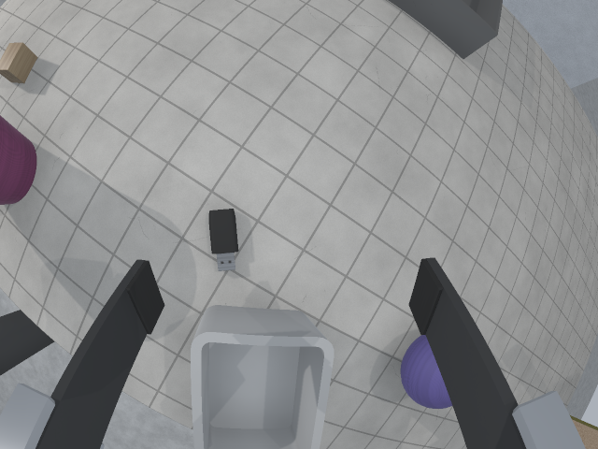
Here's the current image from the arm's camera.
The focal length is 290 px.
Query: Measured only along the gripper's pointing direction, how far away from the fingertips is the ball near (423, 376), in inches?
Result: 0.7in.
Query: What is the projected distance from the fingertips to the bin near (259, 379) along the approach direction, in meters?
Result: 0.033m.
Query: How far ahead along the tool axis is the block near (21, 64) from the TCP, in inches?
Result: 4.4in.
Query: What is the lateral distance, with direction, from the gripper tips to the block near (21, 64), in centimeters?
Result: 24.3cm to the left.
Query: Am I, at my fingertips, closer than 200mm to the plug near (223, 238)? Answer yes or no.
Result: Yes.
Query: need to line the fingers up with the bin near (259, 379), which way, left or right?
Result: Left.
